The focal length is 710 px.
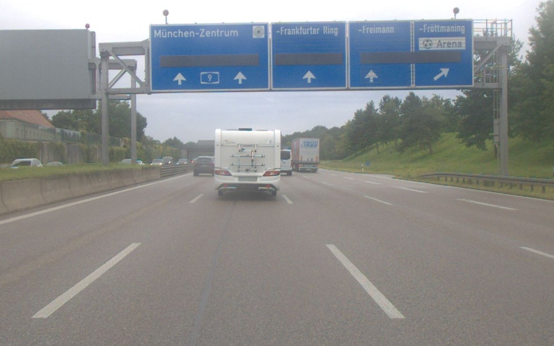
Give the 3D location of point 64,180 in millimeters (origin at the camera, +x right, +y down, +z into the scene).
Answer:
(-7466, 260, 24908)

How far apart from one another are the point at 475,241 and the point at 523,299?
5.76m

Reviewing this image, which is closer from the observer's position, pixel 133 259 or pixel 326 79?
pixel 133 259

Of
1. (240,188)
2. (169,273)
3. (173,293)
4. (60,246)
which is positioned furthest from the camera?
(240,188)

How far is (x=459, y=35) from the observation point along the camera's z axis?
40.7 meters

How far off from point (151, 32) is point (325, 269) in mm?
33324

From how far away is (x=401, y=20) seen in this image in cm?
4078

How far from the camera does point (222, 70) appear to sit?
40915mm

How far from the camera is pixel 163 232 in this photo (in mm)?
14694

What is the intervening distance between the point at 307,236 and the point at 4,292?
23.6 feet

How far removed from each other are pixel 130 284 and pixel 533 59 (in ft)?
175

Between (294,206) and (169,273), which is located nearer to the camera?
(169,273)

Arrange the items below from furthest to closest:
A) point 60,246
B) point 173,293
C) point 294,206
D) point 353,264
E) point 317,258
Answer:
point 294,206, point 60,246, point 317,258, point 353,264, point 173,293

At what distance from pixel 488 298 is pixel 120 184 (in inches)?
1128

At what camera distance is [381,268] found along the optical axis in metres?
9.99

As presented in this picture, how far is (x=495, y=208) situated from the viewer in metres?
23.2

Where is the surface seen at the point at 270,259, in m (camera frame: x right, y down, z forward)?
(-0.10, 1.25, 10.85)

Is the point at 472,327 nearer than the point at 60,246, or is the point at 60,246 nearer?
the point at 472,327

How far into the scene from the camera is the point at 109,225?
16.1m

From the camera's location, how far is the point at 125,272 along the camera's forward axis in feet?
31.1

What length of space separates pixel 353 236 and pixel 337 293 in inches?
237

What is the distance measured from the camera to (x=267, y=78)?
40906 mm

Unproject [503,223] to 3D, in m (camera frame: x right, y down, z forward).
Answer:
(5.57, 1.18, 17.61)
